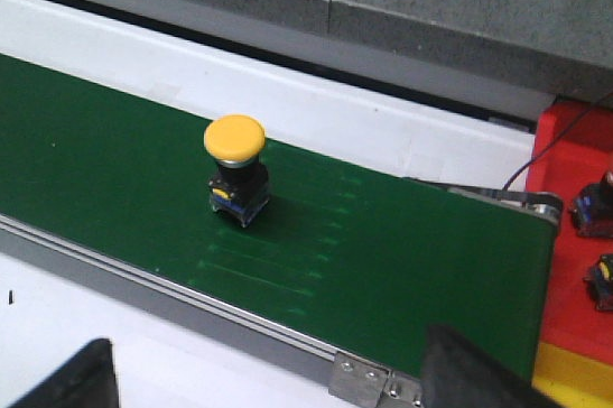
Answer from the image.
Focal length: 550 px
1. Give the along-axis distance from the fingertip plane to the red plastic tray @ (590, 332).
~0.263 m.
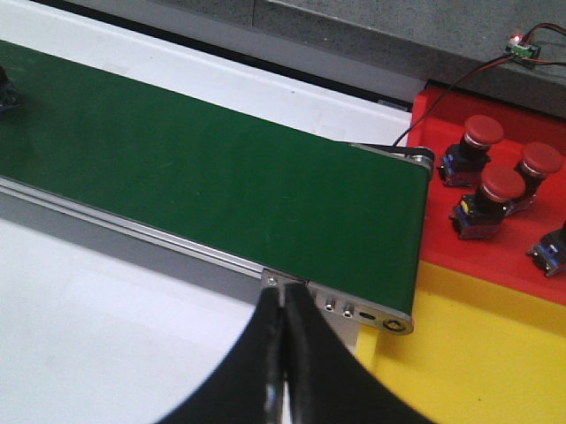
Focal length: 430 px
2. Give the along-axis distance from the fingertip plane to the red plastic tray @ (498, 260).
~0.282 m.
